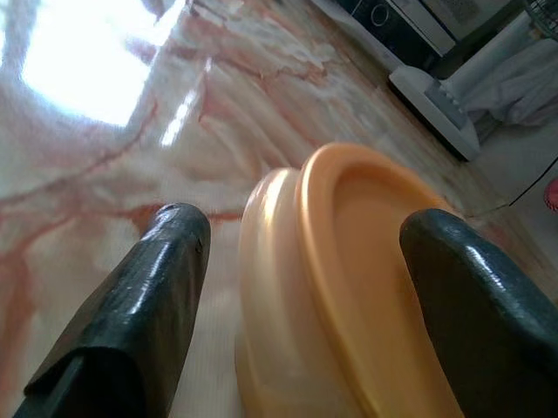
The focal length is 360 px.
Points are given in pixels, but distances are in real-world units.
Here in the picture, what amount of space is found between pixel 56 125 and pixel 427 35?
1.03 metres

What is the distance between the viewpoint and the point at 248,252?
86 millimetres

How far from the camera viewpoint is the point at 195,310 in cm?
9.0

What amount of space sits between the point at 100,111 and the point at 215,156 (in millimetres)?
57

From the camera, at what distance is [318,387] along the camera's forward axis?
6.8cm

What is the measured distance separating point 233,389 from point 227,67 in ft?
0.73

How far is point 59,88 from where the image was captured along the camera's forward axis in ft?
0.47

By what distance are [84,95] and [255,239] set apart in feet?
0.38

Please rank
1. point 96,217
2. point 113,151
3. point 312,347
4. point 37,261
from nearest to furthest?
point 312,347 → point 37,261 → point 96,217 → point 113,151

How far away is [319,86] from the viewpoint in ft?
1.25

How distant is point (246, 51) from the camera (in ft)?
0.99

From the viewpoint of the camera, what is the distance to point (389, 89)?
65.7cm

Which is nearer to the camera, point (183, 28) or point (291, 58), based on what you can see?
point (183, 28)

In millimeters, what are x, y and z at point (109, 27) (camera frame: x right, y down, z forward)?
(-96, -102, 193)

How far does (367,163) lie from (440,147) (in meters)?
0.58

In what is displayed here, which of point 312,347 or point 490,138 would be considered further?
point 490,138

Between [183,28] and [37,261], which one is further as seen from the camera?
[183,28]

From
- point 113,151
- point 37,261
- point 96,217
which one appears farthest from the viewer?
point 113,151

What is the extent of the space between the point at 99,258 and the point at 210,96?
13.9 centimetres

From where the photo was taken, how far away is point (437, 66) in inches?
39.52

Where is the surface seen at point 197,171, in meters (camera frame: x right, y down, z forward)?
(-0.041, -0.019, 0.169)

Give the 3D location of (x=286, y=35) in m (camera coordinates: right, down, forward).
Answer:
(0.004, -0.208, 0.416)

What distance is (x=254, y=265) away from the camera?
8.4 cm
